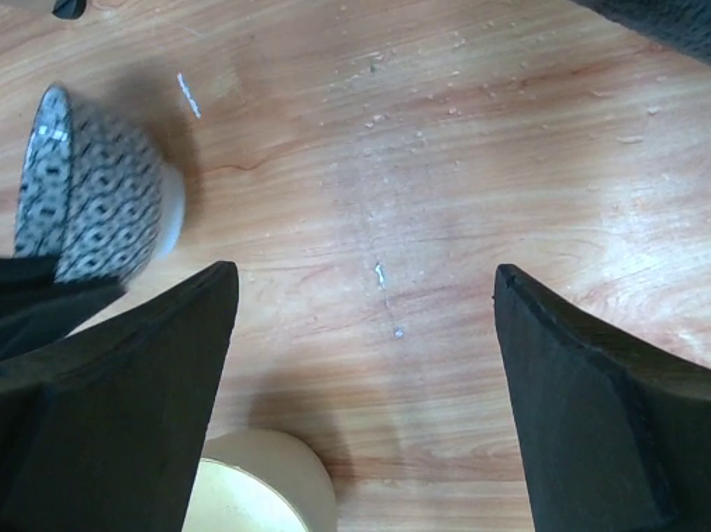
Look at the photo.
[request] Would you need to slide right to line up with the blue-patterned bowl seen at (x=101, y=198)? (Y/N)
[reply] N
[request] How far does the arm still need to advance before the fingertips are even with the blue-patterned bowl, in meters? Use a full sentence.
[reply] Only counting the approach direction, the blue-patterned bowl is forward of the fingertip plane by 0.070 meters.
